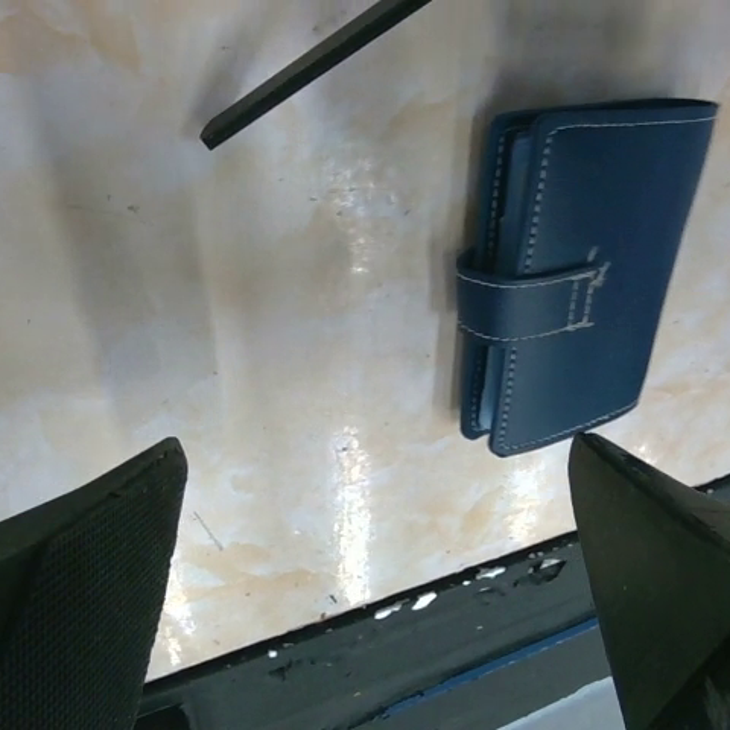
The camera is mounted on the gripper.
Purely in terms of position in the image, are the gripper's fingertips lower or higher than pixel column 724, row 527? The gripper's fingertips are higher in the image.
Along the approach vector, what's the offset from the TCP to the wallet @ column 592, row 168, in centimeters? Around 7 centimeters to go.
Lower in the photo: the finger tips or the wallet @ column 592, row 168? The finger tips are lower in the photo.
